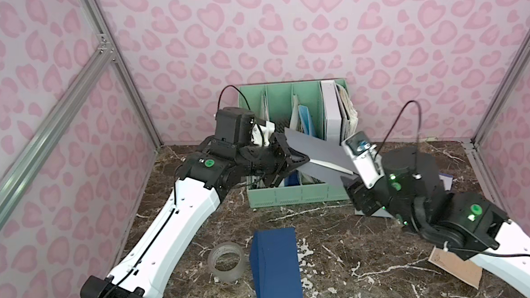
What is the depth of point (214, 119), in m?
1.195
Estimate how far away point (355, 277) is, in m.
0.911
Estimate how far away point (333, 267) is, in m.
0.928
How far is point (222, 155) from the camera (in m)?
0.585
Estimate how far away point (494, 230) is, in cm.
43.4
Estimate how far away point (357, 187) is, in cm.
57.6
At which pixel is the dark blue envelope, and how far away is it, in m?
(276, 272), 0.920 m
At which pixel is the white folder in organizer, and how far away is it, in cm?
(332, 109), 95.0 cm
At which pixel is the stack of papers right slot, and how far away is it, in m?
(348, 111), 0.946 m
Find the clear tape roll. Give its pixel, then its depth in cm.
(225, 247), 93.2 cm
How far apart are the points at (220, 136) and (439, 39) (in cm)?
74.9
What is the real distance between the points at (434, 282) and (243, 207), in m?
0.594
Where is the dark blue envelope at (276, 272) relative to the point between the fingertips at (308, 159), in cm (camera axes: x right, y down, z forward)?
-8.2, 30.5, 18.2
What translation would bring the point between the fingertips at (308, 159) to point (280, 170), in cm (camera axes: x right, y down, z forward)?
-5.8, 2.4, -6.6
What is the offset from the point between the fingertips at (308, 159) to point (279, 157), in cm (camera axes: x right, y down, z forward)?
-5.9, -0.2, -8.4
